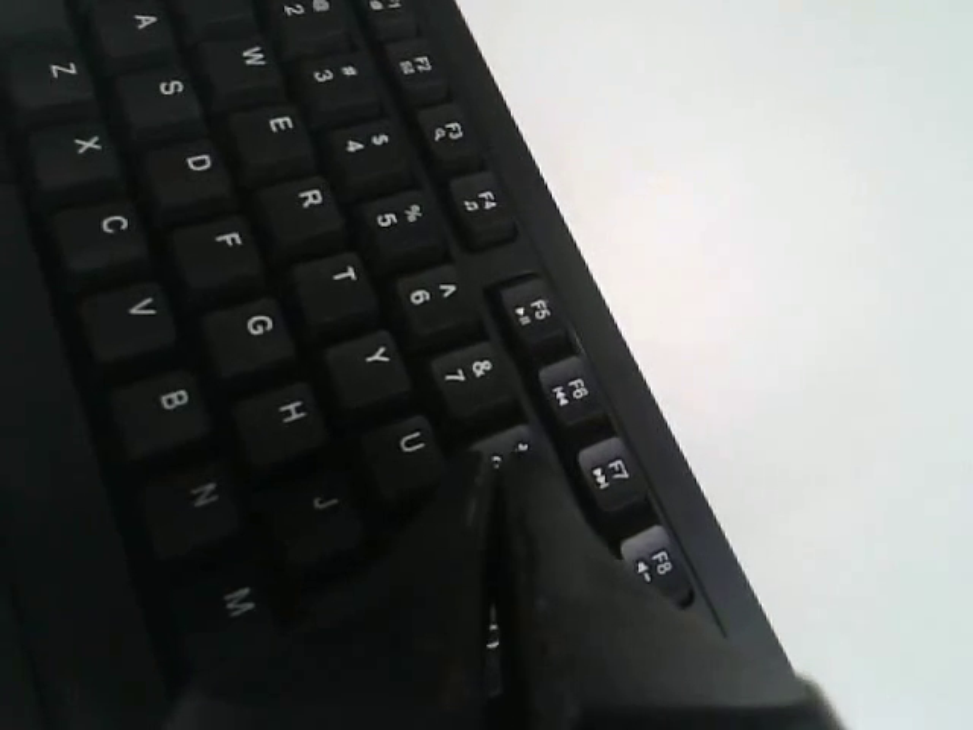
how much further does the gripper need to advance to be level with the keyboard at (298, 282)
Reply in plain English.
Roughly 0.045 metres.
By how much, and which way, is the keyboard off to the side of the gripper? Reply in plain English.
Probably 0.039 metres left.
wrist camera: gripper needs up or down to point at the keyboard? Reply in plain English.
Head up to aim at the keyboard.
